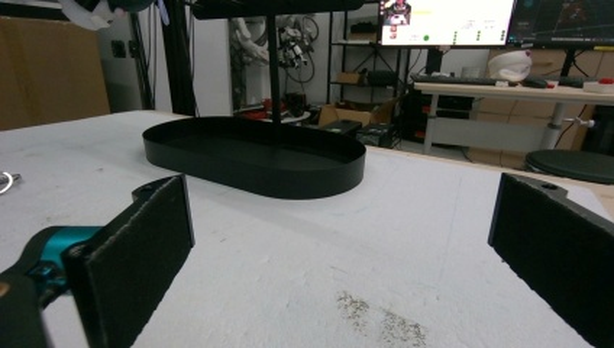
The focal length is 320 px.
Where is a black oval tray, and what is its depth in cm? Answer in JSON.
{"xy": [283, 170], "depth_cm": 29.1}
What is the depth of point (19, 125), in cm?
164.5
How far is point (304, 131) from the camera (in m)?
0.438
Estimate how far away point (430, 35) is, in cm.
154.7
